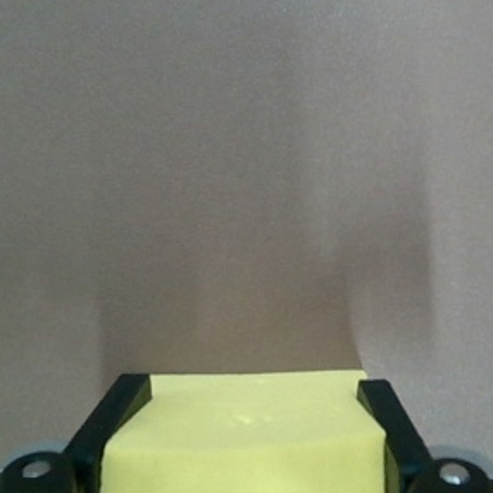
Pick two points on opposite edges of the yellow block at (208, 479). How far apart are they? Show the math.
True size ≈ 5.2 cm
Edge pixels: (102, 479), (383, 479)
Apparent size = 383 − 102 = 281 px
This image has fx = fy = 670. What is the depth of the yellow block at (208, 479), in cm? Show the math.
Distance from the camera = focal length × true size ÷ apparent size = 670 × 5.2 ÷ 281 = 12.4 cm
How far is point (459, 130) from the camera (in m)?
0.186
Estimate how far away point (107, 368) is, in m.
0.179
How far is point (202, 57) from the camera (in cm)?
18.2
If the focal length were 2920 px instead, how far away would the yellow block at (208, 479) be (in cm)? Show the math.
Distance from the camera = focal length × true size ÷ apparent size = 2920 × 5.2 ÷ 281 = 54.0 cm
